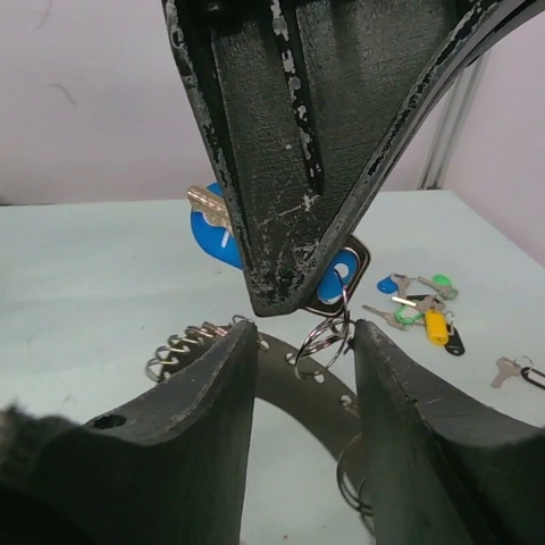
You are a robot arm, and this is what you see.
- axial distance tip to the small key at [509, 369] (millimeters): 167
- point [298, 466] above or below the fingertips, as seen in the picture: below
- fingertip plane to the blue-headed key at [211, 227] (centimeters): 1.3
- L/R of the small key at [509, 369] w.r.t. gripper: right
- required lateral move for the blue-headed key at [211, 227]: left
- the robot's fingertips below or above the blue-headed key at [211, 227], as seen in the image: below
